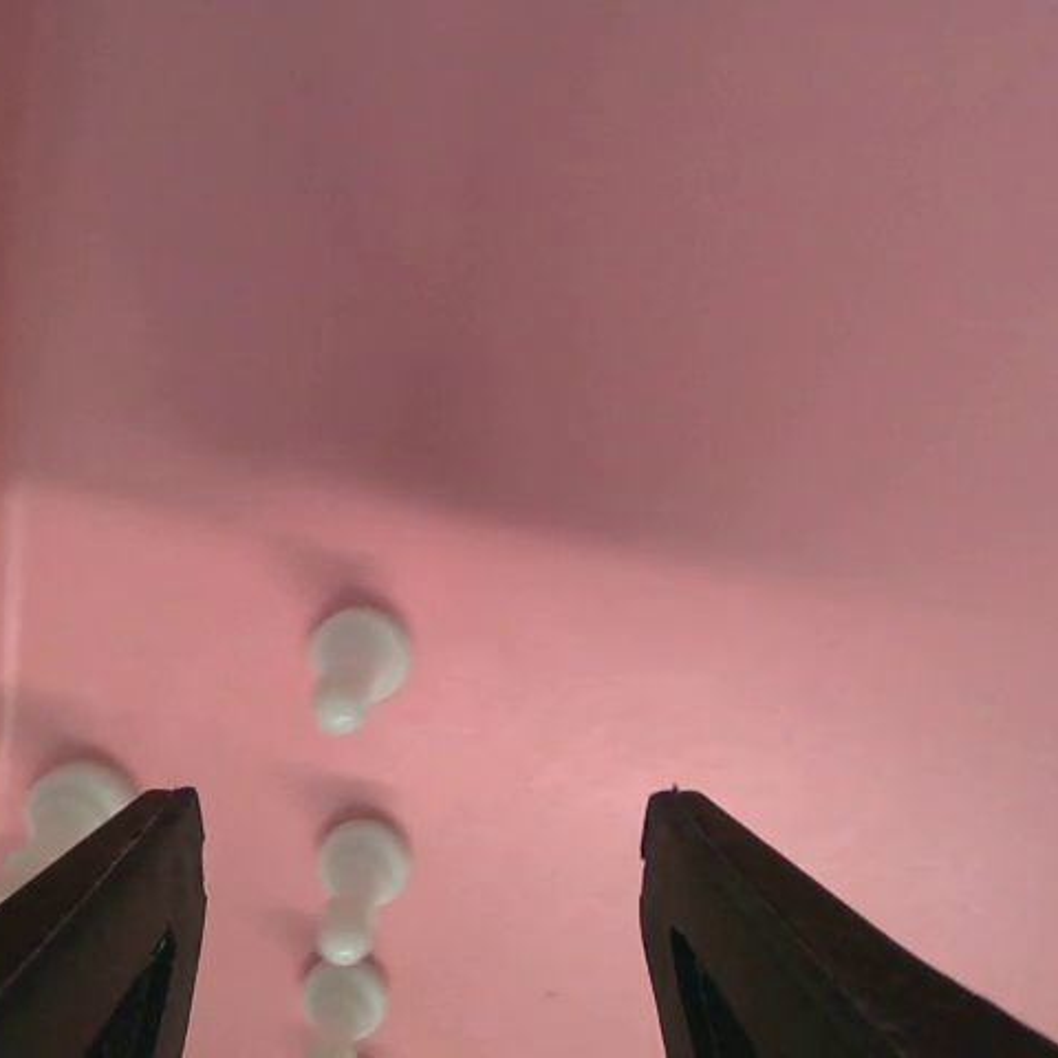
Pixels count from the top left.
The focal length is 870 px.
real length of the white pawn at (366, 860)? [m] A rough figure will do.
0.02
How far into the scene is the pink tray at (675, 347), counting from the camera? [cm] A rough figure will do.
12
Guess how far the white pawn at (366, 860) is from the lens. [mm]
148
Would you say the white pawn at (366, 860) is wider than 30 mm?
No
